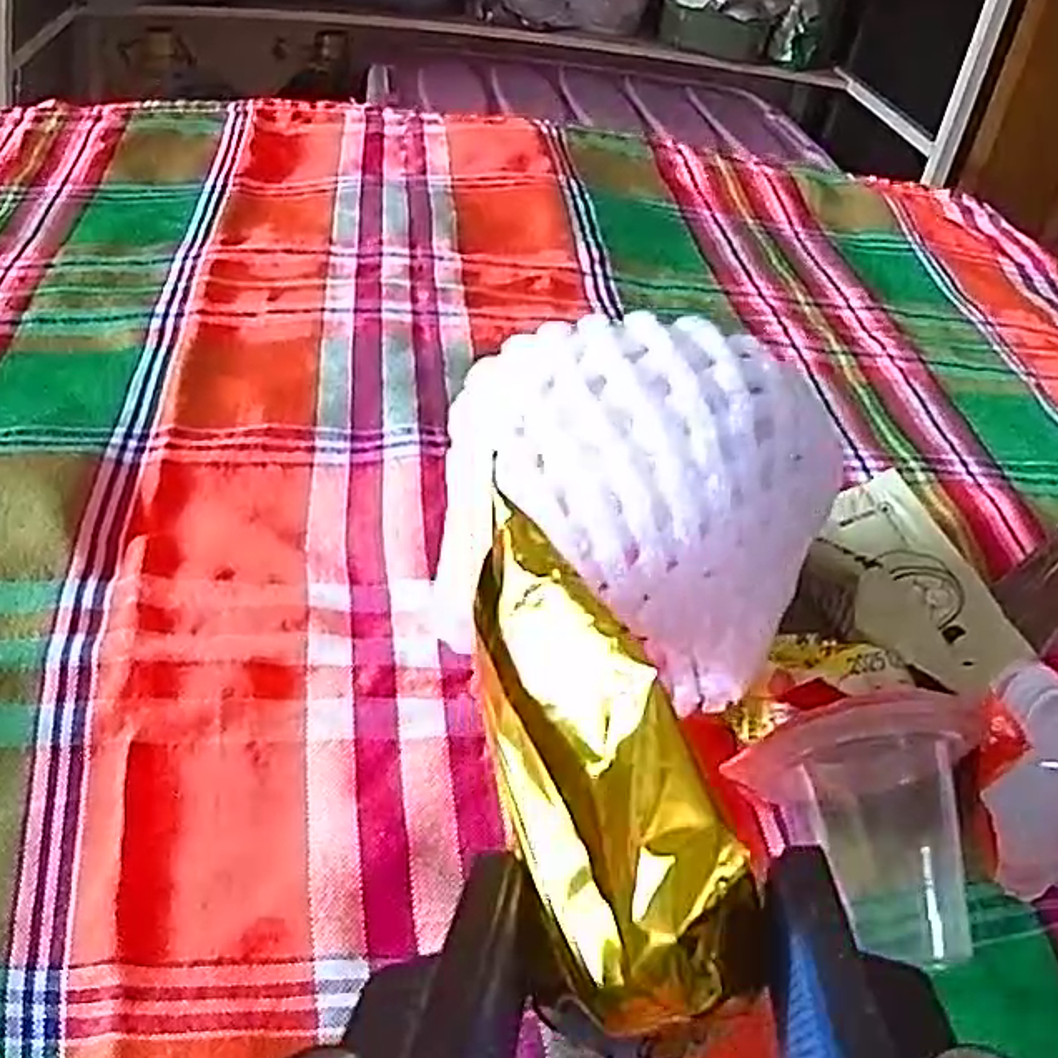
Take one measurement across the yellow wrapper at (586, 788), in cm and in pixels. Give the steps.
Real size: about 2.3 cm
Edge pixels: (504, 805), (699, 767)
Size in the image = sqrt((699 - 504)^2 + (805 - 767)^2) = 199 px
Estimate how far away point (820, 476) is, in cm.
17.2
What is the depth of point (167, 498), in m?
0.21
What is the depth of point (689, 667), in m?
0.16
